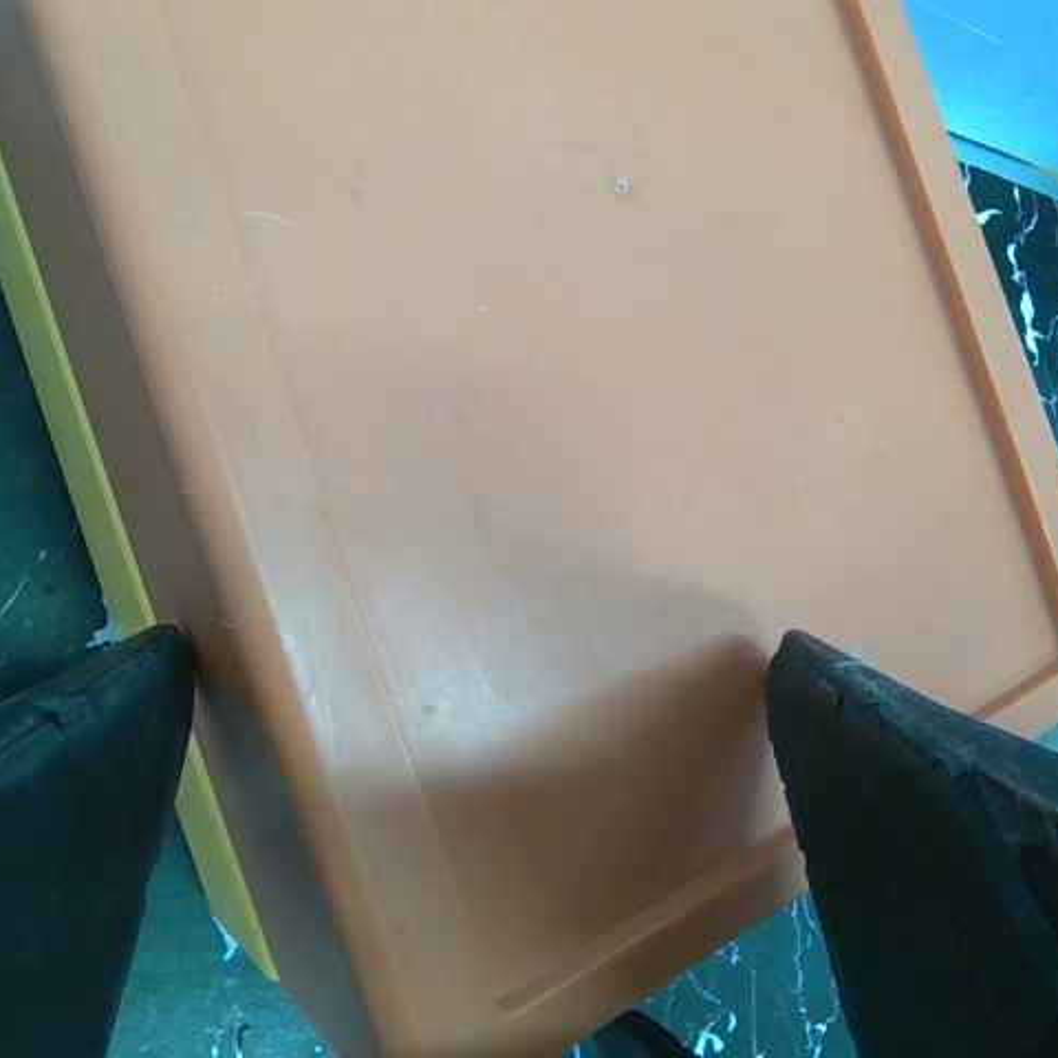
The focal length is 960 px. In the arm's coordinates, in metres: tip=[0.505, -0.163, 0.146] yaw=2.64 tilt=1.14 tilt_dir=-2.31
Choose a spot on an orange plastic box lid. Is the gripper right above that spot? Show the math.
Orange plastic box lid: pixel (538, 336)
Where the gripper would land: (476, 651)
Error right in the picture ≈ 0.000 m
Error up in the picture ≈ 0.046 m
Picture right, in the arm's axes = (cos(yaw), sin(yaw)) = (cos(2.64), sin(2.64)) = (-0.877, 0.481)
Picture up, in the arm's axes = (-sin(yaw), cos(yaw)) = (-0.481, -0.877)
Move = error right × picture right + error up × picture up = 0.000 × (-0.877, 0.481) + 0.046 × (-0.481, -0.877) = (-0.022, -0.040) m
New position = tip + move = (0.505, -0.163) + (-0.022, -0.040) = (0.483, -0.203) m
Distance to move = √((-0.022)² + (-0.040)²) = 0.046 m
Lined up (within 0.02 m)? 0.046 ≥ 0.02, so no
